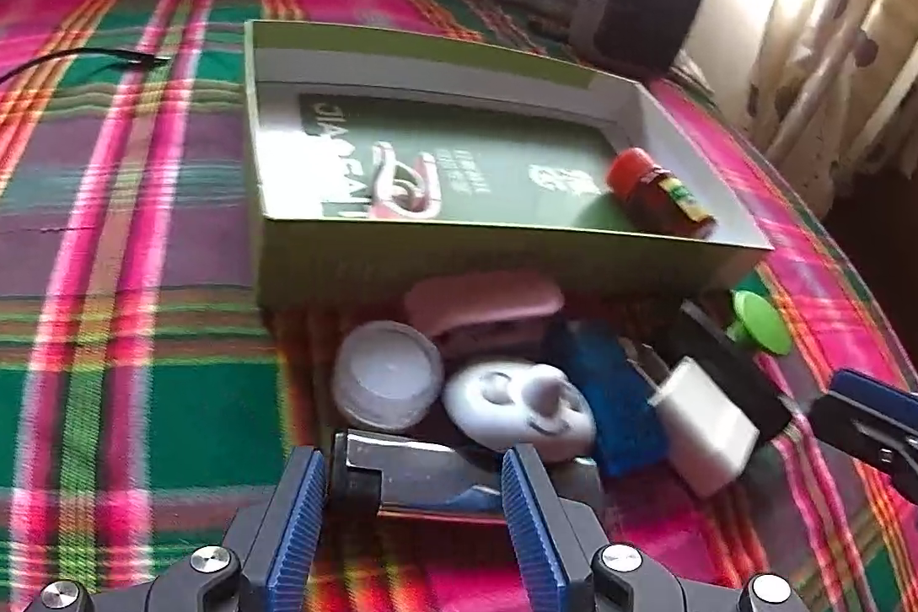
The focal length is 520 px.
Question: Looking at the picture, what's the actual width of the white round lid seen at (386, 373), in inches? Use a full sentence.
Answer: The width across the white round lid seen at (386, 373) works out to 1.1 inches.

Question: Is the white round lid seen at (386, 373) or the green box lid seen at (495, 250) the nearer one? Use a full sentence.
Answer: Between the white round lid seen at (386, 373) and the green box lid seen at (495, 250), the one that comes first in depth is the white round lid.

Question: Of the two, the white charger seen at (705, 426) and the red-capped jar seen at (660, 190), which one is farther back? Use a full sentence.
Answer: Given the white charger seen at (705, 426) and the red-capped jar seen at (660, 190), the farther one from the lens is the red-capped jar.

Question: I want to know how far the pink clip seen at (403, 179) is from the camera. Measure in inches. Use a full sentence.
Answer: Along the camera's viewing axis, the pink clip seen at (403, 179) is 7.4 inches out.

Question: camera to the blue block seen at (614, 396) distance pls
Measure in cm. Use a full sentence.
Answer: The camera sees the blue block seen at (614, 396) at a depth of 15.6 centimeters.

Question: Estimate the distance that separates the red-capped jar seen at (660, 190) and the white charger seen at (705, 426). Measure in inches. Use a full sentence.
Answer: The estimated distance from the white charger seen at (705, 426) to the red-capped jar seen at (660, 190) is 4.8 inches.

